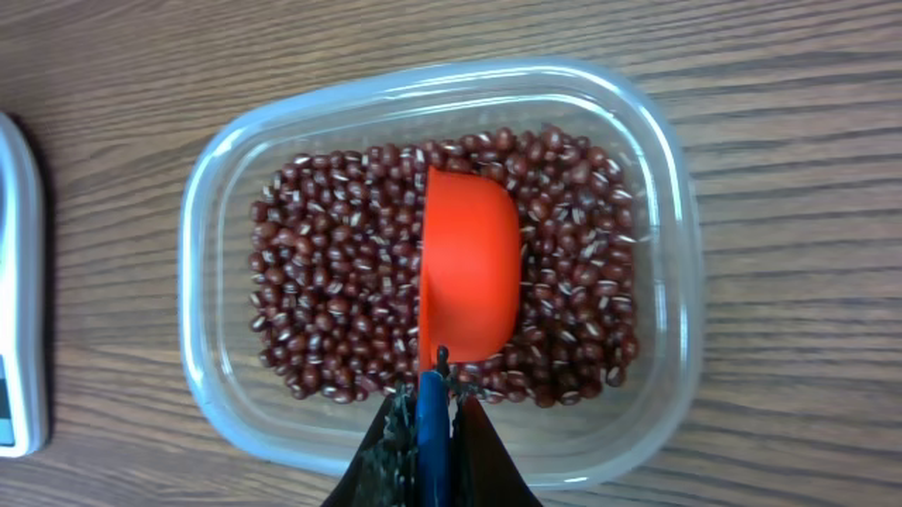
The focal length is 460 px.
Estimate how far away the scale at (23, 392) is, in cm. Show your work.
Physical size ~ 18.8 cm
Edge pixels: (23, 137), (23, 455)
Size in the image = 455 - 137 = 318 px
Depth = focal length * physical size / size in the image = 460 * 18.8 / 318 = 27.2 cm
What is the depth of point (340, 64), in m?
0.23
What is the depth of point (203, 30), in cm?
25.3
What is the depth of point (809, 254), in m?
0.16
